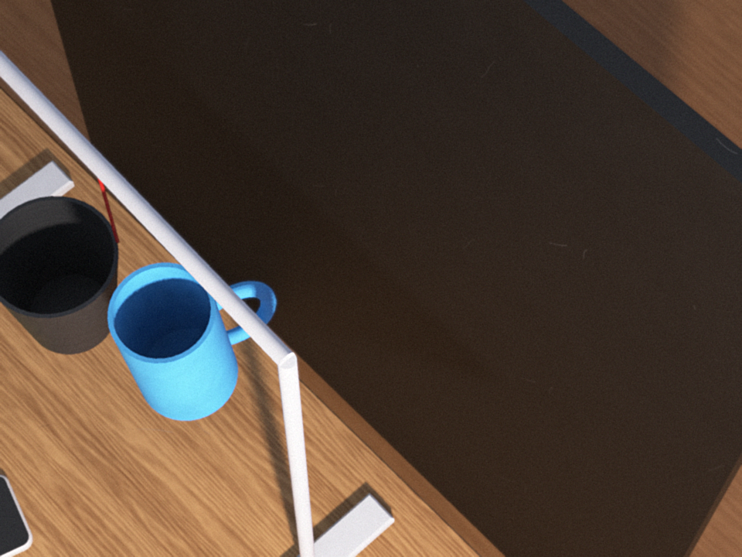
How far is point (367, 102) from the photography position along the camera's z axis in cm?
163.3

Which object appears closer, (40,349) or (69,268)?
(69,268)

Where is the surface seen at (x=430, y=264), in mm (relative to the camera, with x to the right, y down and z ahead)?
(60, -14, 1790)

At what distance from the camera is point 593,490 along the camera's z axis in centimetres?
187.1

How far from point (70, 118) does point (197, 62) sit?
0.698 meters

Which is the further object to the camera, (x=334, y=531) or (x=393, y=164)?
(x=393, y=164)

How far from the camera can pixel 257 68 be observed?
1794mm

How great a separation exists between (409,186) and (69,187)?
318mm

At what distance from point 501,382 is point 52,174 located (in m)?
0.534

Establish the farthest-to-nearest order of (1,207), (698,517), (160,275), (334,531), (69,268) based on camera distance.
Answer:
(698,517) > (1,207) > (334,531) > (69,268) > (160,275)

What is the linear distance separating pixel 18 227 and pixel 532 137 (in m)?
0.421

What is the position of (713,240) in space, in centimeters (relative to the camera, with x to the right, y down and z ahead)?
(24.9, -2.7, 130.5)

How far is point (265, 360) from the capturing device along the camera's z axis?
1.541 metres

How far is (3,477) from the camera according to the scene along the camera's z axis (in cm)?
148.7

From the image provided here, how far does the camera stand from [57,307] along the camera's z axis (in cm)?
128.9

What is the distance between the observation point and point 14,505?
4.843 ft

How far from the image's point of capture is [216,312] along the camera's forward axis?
3.564 feet

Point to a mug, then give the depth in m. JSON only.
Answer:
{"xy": [170, 327], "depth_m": 1.180}
